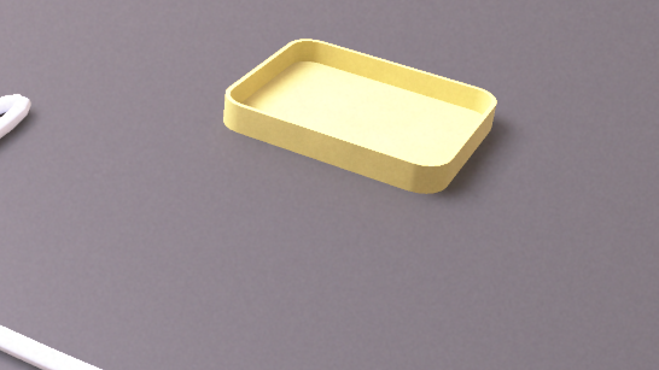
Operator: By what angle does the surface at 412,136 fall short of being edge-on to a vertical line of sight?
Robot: approximately 90 degrees
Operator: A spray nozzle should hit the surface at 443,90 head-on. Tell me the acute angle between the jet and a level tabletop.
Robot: approximately 0 degrees
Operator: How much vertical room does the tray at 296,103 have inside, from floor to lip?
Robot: approximately 11 mm
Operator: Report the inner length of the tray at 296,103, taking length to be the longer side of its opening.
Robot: approximately 95 mm
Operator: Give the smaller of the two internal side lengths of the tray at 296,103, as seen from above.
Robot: approximately 75 mm
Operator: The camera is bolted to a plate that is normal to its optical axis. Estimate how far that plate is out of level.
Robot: approximately 58 degrees
